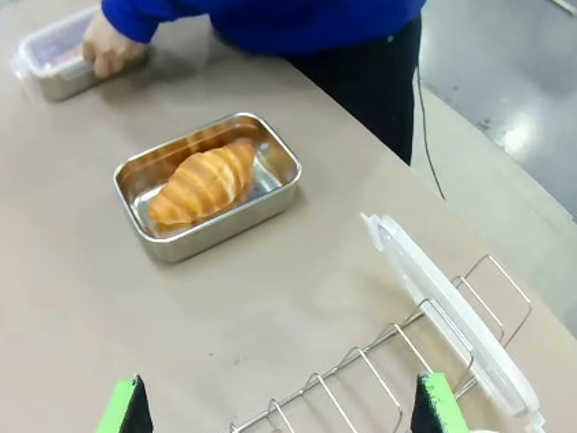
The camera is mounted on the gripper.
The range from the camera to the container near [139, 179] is 56.0 centimeters.
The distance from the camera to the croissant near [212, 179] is 54.3 centimeters.
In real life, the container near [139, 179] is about 19.2 centimeters long.
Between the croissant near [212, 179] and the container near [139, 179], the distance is 8.7 centimeters.
